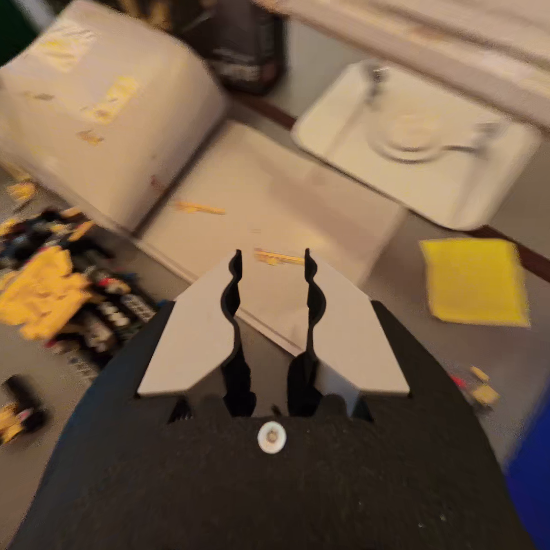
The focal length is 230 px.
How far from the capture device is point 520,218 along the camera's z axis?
235 millimetres

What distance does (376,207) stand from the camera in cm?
25.0

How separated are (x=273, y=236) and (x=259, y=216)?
0.095ft

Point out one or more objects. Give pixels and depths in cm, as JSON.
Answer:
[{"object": "half-built model", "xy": [58, 293], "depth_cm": 18.3}, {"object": "yellow cloth", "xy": [474, 281], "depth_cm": 21.9}]

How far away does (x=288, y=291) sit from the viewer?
233 millimetres

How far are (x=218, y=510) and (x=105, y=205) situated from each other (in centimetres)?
27.8

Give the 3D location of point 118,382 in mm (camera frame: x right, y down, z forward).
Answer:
(-43, 30, 64)

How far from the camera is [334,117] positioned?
0.287m

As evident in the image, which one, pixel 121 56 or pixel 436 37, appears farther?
pixel 121 56

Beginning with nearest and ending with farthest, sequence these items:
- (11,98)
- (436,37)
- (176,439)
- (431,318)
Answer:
1. (176,439)
2. (436,37)
3. (431,318)
4. (11,98)

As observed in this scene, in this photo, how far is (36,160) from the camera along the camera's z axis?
0.240 metres

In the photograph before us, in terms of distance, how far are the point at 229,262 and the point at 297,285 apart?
125mm

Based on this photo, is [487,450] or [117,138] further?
[117,138]

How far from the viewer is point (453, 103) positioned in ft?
0.903

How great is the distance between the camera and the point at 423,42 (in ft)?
0.412

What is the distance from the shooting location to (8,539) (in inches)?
7.76

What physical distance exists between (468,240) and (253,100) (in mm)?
303

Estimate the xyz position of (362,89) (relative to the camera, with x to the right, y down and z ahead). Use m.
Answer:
(0.110, -0.234, 0.295)
